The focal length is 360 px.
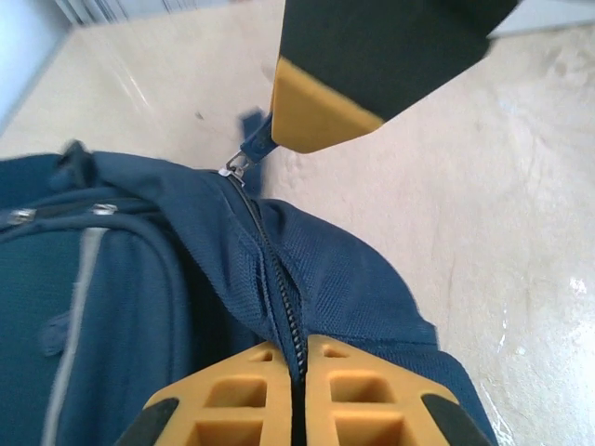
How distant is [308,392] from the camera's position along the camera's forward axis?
65mm

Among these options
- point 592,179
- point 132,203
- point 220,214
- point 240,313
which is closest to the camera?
point 240,313

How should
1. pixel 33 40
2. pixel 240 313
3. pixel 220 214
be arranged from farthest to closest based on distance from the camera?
pixel 33 40, pixel 220 214, pixel 240 313

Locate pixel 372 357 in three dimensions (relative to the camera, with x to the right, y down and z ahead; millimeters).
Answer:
(17, 29, 77)

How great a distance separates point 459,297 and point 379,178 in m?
0.107

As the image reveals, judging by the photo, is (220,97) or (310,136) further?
(220,97)

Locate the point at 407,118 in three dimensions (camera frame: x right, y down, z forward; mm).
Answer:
(99, -88, 312)

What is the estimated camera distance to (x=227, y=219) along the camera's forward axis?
11.5 cm

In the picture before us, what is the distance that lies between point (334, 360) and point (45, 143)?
437 millimetres

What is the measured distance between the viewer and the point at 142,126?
37.4cm

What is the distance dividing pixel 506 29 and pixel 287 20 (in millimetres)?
343

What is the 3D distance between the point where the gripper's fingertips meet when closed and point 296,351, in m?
0.014

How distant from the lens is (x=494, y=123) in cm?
29.2

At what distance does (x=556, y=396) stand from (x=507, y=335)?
0.116 feet

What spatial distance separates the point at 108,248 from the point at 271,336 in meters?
0.116

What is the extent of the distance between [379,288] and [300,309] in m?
0.037

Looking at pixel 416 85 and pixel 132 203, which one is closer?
pixel 416 85

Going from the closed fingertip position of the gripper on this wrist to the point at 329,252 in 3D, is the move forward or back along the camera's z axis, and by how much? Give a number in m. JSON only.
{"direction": "forward", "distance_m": 0.025}

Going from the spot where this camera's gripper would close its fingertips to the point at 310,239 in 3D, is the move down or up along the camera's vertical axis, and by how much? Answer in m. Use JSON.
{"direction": "up", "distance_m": 0.028}

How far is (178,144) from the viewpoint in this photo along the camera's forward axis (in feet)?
1.147

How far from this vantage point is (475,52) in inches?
3.59

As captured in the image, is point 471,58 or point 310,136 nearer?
point 471,58

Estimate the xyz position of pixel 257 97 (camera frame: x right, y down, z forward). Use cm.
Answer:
(-3.6, -12.4, 36.4)

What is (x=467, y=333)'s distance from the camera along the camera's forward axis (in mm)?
213

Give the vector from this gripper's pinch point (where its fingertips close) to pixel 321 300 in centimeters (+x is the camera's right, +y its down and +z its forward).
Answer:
(0.7, -1.2, 0.9)

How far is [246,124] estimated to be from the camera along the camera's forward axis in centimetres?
34.6

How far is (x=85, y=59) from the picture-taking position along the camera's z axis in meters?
0.474
